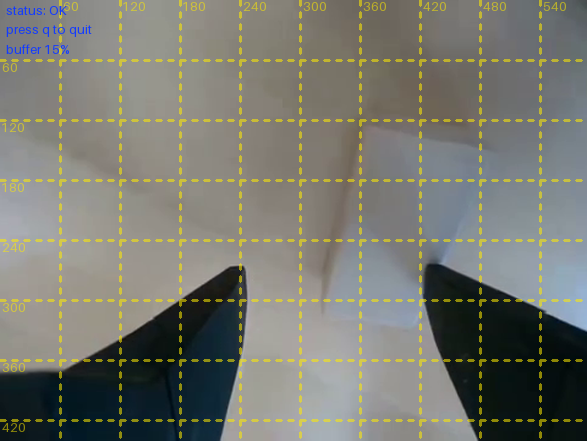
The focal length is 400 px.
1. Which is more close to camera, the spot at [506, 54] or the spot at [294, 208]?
spot at [506, 54]
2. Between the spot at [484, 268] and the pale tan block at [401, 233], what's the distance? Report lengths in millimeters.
29
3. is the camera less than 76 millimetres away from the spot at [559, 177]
no
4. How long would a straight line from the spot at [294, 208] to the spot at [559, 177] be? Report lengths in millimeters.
73
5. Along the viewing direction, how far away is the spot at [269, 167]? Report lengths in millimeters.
115
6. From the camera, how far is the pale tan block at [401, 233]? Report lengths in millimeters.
120
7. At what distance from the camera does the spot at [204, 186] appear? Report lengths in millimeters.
122
